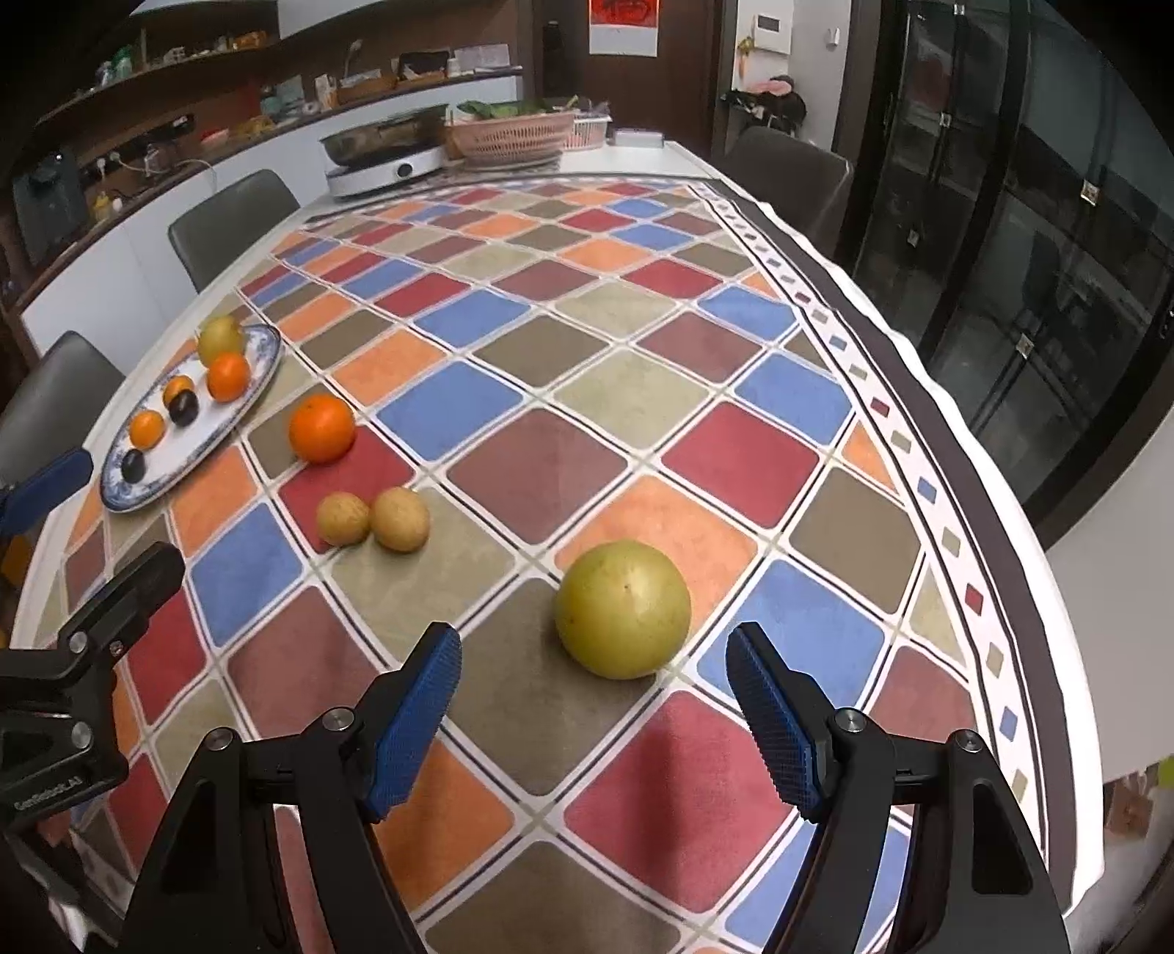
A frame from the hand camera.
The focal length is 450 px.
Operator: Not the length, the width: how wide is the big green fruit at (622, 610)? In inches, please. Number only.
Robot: 1.8
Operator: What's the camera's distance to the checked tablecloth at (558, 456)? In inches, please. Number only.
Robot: 8.9
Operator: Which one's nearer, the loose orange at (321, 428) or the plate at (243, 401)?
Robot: loose orange
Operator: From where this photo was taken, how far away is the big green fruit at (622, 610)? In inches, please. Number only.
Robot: 5.4
